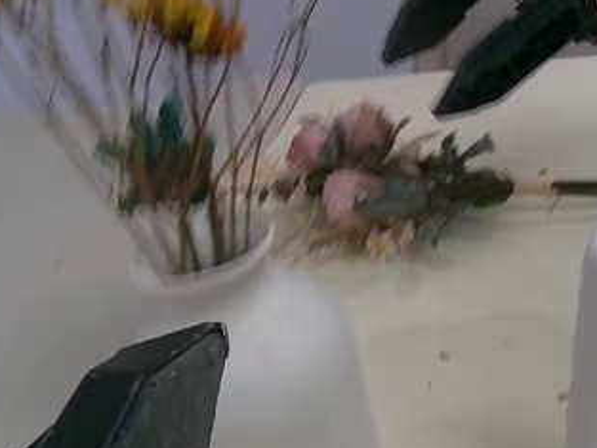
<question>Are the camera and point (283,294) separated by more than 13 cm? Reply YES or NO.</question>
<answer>YES</answer>
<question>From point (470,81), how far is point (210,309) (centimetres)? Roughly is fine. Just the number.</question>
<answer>17</answer>
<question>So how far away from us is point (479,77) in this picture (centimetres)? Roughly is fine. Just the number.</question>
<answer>34</answer>
